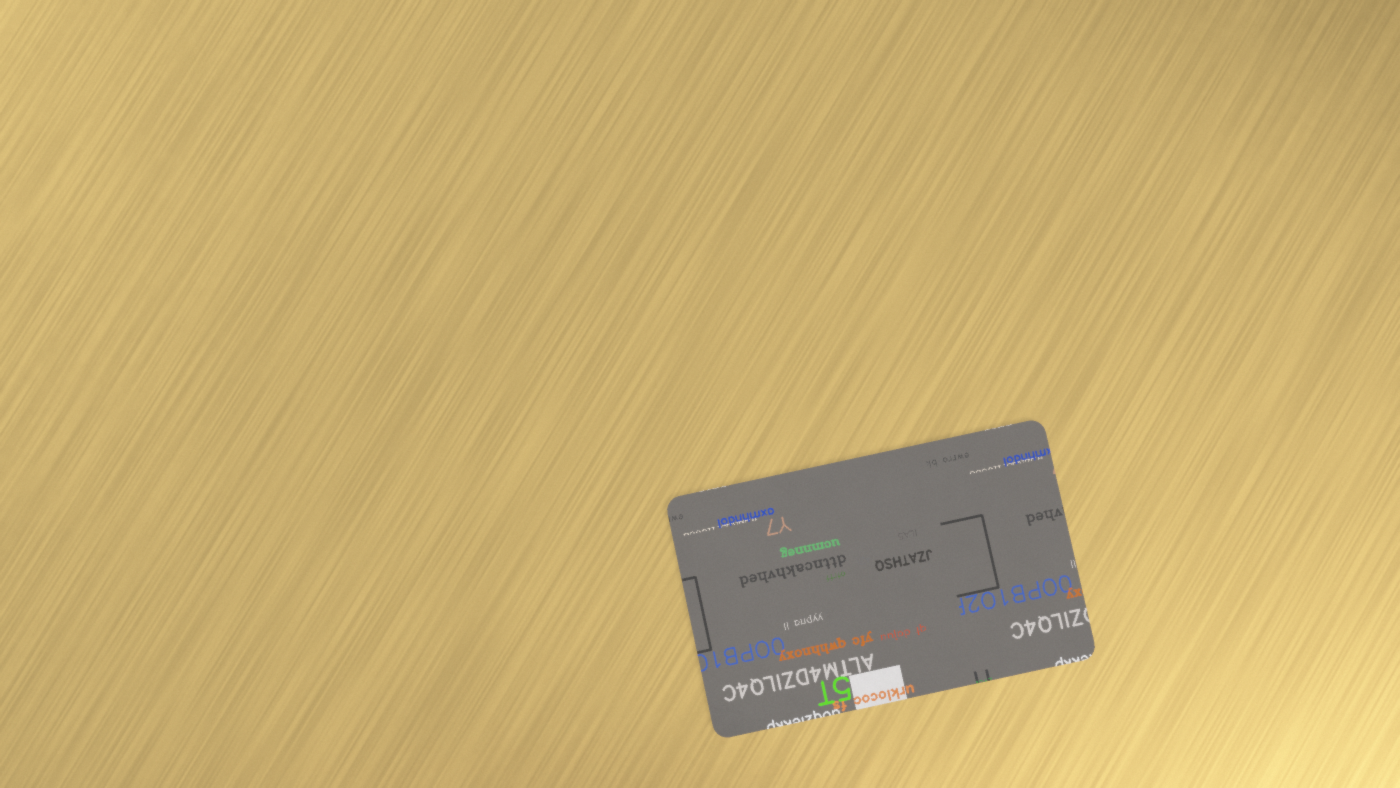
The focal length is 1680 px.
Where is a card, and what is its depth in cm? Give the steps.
Location: (880, 578)
Endpoints: (690, 619), (1069, 538)
Size in the image = √((1069 - 690)² + (619 - 538)²) = 388 px
Actual size ≈ 8.6 cm
Depth = focal length · actual size / size in the image = 1680 · 8.6 / 388 = 37.2 cm
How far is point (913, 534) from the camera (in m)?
0.37
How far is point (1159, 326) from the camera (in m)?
0.38
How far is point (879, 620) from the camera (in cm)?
37.1
